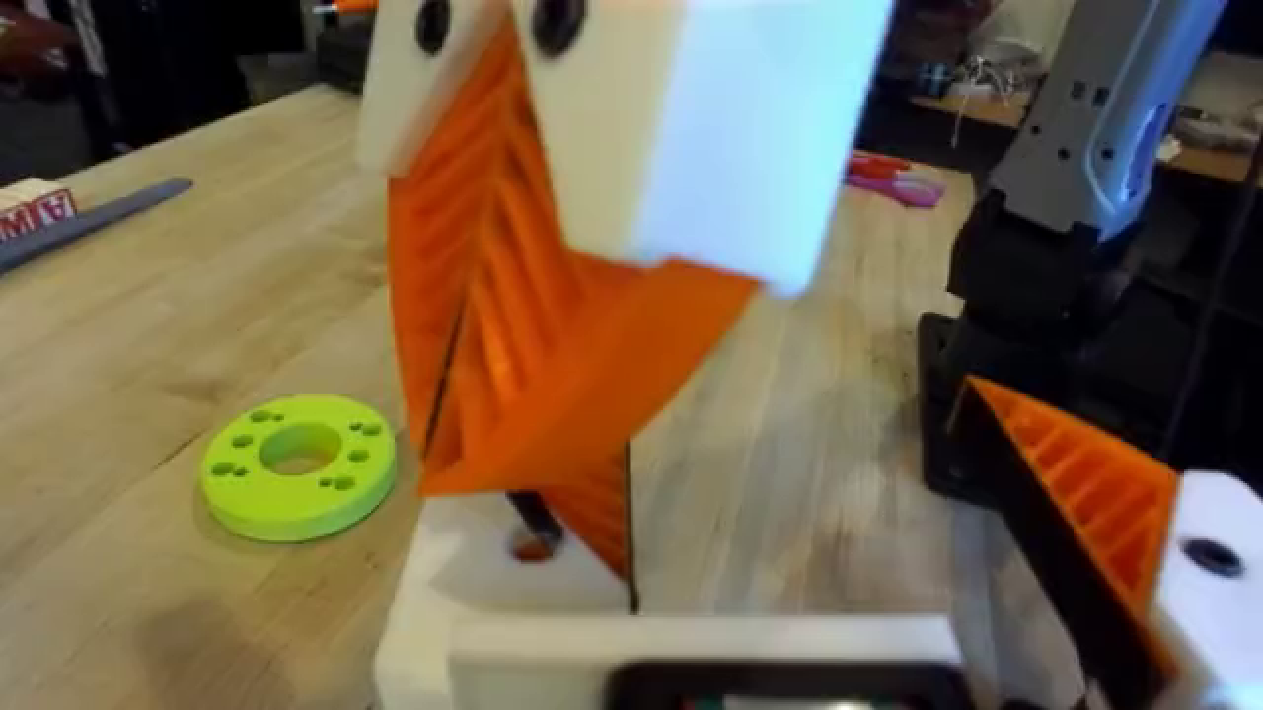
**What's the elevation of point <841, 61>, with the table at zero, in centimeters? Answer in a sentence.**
Measured up from the table, point <841, 61> is at 26.6 centimeters.

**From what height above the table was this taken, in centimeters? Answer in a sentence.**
The lens's height over the table is 28.2 centimeters.

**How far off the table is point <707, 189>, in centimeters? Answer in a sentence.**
Point <707, 189> is 25.5 centimeters above the table.

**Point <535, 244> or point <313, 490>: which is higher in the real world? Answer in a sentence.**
Of point <535, 244> and point <313, 490>, point <535, 244> is higher.

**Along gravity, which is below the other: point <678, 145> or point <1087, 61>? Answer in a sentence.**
Of point <678, 145> and point <1087, 61>, point <1087, 61> is lower.

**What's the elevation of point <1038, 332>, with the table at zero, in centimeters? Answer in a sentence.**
Measured up from the table, point <1038, 332> is at 7.6 centimeters.

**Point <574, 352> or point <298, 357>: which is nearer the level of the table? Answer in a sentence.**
The one that's lower is point <298, 357>.

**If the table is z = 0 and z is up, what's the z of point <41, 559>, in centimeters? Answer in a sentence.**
Relative to the table, the height of point <41, 559> is 0.0 centimeters.

